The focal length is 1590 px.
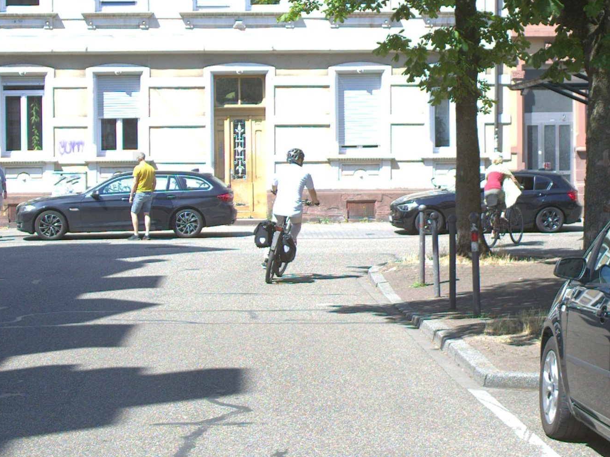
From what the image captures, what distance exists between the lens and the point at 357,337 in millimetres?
15129

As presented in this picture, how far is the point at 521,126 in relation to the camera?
39.8 m

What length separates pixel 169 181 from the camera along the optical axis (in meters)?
34.4

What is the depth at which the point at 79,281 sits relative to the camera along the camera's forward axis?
72.6ft

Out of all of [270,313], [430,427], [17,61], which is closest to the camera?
[430,427]

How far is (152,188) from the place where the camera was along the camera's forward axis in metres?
34.2

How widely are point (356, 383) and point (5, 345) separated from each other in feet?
13.3

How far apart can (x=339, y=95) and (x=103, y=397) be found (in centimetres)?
2883

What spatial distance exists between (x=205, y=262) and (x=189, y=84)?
48.1 ft

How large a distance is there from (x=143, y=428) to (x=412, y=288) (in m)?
10.6

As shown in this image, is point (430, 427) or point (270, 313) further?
point (270, 313)

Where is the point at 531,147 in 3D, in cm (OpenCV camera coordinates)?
(567, -201, 3979)

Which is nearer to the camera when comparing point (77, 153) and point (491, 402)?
point (491, 402)

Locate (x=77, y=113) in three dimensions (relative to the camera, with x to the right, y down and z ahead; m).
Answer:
(-5.65, -2.85, 39.41)

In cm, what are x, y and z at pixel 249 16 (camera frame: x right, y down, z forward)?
(-137, -522, 3939)

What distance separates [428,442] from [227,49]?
3055 cm

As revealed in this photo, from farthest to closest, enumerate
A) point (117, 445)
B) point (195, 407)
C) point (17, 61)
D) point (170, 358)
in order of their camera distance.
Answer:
point (17, 61) > point (170, 358) > point (195, 407) > point (117, 445)

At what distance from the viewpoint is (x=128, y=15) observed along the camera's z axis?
39.2 meters

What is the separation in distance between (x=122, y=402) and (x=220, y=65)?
29.1 m

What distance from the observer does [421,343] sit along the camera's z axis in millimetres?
14566

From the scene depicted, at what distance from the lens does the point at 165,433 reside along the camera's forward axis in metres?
9.60

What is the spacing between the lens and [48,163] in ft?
129

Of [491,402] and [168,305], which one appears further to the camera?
[168,305]
